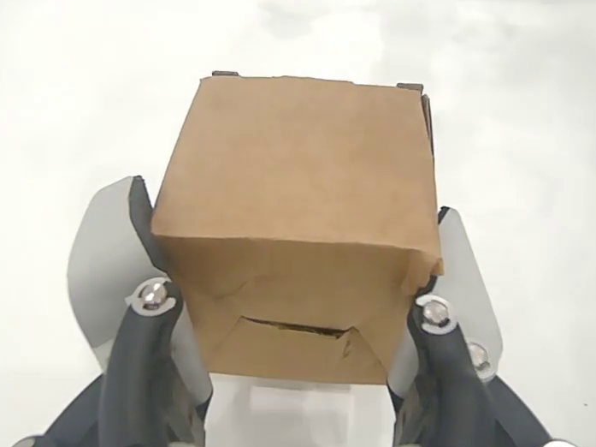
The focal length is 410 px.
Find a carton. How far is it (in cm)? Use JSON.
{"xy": [296, 174], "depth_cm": 11.5}
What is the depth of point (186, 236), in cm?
9.8
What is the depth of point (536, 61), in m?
0.343
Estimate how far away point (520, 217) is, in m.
0.248
